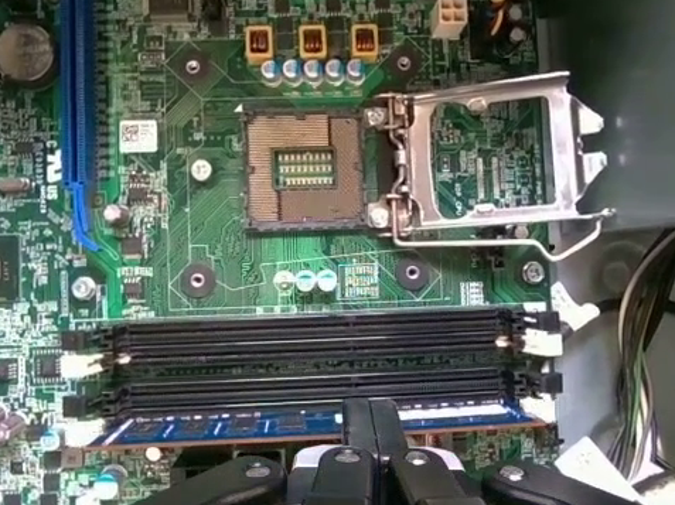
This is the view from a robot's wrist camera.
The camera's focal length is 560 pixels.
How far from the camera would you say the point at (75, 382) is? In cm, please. That's 17.9 centimeters.
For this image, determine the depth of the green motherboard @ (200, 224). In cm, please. 19.4 centimeters or so.
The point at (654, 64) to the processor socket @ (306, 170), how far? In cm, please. It's about 11.0 centimeters.
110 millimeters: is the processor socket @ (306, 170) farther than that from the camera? yes
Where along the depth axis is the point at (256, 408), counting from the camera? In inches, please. The depth is 7.4 inches.
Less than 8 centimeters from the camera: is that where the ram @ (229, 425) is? no
